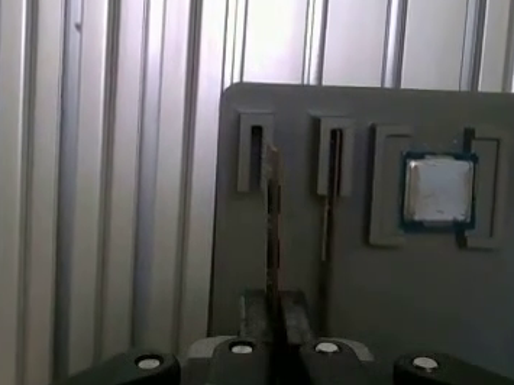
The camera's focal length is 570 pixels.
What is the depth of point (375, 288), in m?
0.28
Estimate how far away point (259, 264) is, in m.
0.28
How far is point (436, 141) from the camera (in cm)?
27.3
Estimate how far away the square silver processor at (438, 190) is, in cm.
26.4
